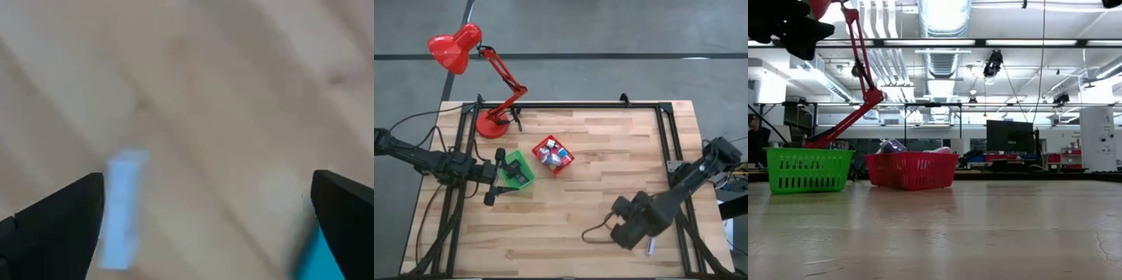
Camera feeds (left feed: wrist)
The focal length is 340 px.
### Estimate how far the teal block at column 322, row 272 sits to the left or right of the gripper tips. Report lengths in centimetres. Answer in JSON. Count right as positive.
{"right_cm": 7.4}

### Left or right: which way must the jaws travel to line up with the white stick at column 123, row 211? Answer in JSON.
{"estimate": "left"}

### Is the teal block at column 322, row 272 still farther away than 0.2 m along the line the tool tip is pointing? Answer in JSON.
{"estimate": false}

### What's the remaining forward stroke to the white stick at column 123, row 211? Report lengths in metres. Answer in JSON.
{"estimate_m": 0.064}

